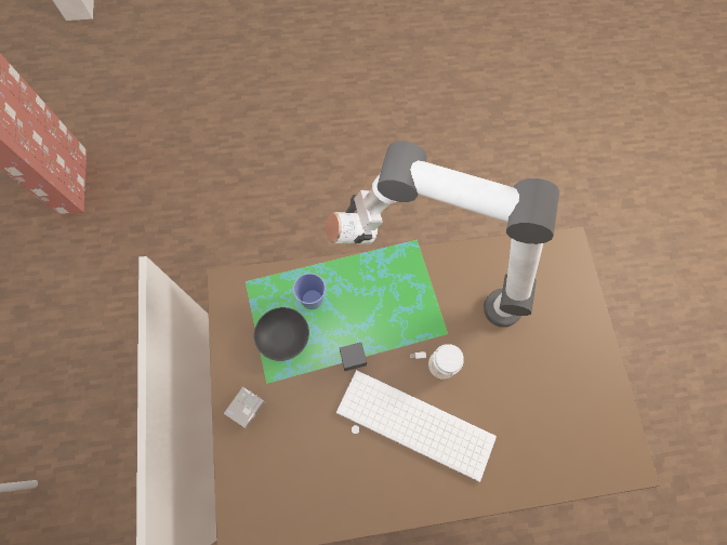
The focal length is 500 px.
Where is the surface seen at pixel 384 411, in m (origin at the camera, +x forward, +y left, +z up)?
(1.410, -0.059, -0.389)

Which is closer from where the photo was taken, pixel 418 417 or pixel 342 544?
pixel 418 417

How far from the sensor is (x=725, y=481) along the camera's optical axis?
197.3cm

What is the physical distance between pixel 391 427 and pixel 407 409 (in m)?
0.067

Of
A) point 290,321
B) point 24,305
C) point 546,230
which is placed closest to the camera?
point 546,230

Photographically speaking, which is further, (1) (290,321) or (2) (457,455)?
(1) (290,321)

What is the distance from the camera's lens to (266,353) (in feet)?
4.743

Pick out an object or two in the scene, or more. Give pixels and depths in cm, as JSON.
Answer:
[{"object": "jar", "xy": [446, 361], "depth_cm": 135.6}, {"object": "cup", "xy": [309, 290], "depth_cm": 152.9}, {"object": "bowl", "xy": [281, 334], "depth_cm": 148.5}, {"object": "box", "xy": [353, 356], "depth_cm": 141.1}]

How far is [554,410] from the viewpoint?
1.434 meters

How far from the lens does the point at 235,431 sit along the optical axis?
139.8 centimetres

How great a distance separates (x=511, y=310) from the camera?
54.12 inches

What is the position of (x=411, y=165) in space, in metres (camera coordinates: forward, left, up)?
(1.024, -0.098, 0.217)

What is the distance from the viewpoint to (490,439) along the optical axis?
54.65 inches

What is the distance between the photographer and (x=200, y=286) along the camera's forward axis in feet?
7.191

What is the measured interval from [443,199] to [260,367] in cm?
76.3

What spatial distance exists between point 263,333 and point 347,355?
0.259 meters

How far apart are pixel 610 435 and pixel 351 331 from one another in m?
0.801

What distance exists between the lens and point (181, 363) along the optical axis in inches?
63.72
